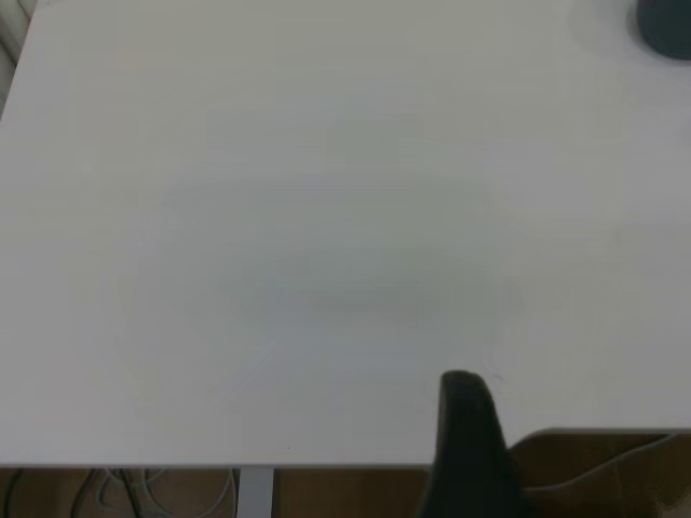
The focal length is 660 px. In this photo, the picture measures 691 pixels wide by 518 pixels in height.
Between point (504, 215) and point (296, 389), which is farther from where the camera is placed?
point (504, 215)

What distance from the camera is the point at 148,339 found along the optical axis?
1.665 feet

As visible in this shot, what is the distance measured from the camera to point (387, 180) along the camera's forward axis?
557mm

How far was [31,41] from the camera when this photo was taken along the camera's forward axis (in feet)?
2.085

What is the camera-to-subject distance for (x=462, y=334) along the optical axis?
0.499 m

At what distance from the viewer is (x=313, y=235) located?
53.9 centimetres

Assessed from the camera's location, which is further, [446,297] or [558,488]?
[558,488]

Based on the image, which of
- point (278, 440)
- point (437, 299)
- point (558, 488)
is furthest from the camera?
point (558, 488)

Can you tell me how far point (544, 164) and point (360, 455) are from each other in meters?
0.284

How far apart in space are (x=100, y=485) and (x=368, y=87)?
115.1cm

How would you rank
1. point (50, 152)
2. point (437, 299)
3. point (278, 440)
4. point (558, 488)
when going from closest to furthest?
point (278, 440) < point (437, 299) < point (50, 152) < point (558, 488)

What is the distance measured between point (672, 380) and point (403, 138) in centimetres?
28.4

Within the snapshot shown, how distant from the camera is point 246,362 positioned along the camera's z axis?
0.497 m

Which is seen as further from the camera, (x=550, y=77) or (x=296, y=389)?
(x=550, y=77)

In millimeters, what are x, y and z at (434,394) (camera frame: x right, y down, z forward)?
(14, 22, 114)

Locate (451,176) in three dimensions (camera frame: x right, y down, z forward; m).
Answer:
(0.083, -0.076, 0.556)

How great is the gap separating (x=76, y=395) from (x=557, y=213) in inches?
15.65

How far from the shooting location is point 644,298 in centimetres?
50.5

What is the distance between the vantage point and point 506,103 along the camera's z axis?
1.917ft

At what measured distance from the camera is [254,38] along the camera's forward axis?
24.66 inches

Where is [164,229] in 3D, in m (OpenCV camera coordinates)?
(-0.155, -0.031, 0.547)

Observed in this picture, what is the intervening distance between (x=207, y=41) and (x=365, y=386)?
36.3 centimetres

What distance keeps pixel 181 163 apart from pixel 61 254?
4.85 inches
